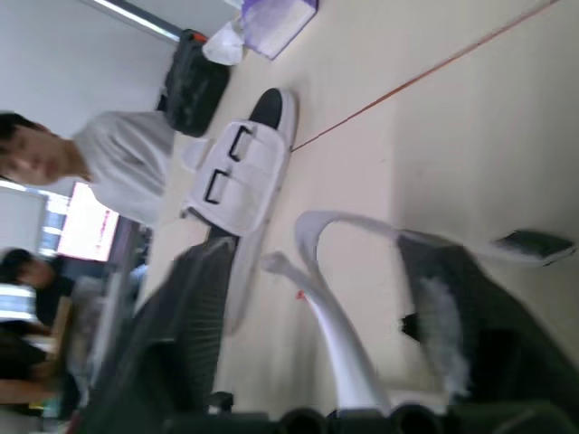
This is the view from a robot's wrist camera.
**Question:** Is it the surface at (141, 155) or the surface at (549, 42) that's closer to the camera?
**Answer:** the surface at (549, 42)

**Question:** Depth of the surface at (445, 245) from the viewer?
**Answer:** 0.084 metres

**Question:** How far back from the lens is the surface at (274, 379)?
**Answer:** 0.264 metres

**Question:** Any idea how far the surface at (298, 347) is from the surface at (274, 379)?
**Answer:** 0.037 metres

